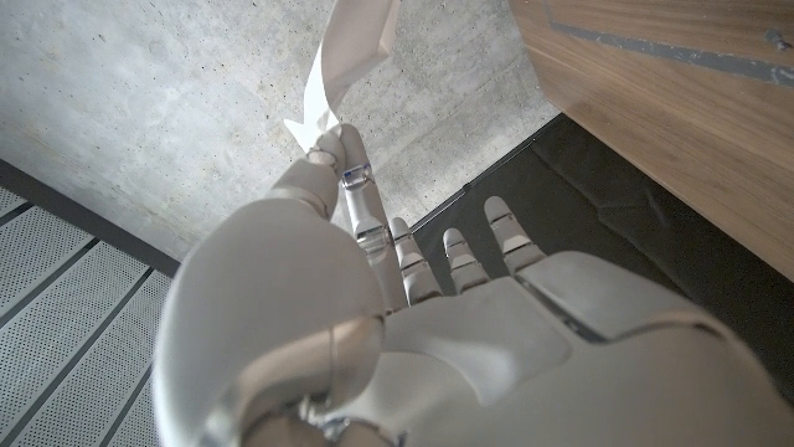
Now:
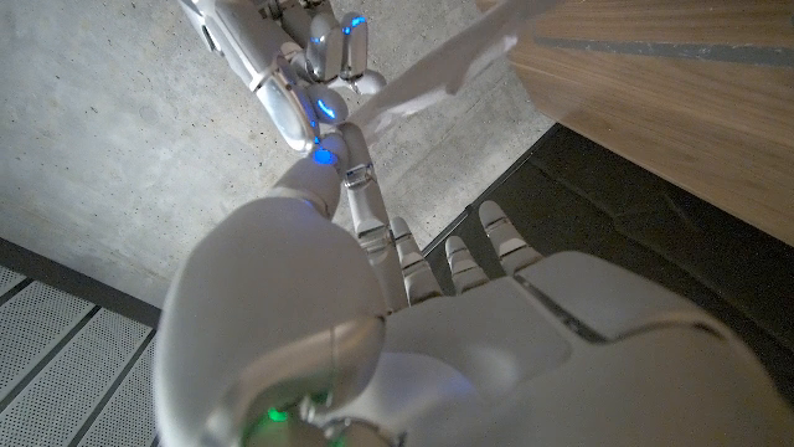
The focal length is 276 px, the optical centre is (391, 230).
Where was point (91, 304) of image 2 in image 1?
[90, 236]
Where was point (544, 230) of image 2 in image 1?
[533, 213]
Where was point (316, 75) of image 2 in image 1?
moved
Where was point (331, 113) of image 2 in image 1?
moved
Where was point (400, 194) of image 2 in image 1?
[402, 164]
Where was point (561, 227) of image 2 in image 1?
[550, 212]
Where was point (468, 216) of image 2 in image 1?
[465, 194]
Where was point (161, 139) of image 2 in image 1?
[169, 78]
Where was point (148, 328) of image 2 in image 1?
[146, 265]
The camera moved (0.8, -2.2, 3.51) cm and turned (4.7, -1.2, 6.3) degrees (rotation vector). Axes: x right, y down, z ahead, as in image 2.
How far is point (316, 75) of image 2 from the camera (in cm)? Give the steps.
Match in image 1: it moved, so can't triangulate
Depth ≈ 16.4 cm
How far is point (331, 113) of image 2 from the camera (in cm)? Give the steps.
Match in image 1: it moved, so can't triangulate
Depth ≈ 14.9 cm
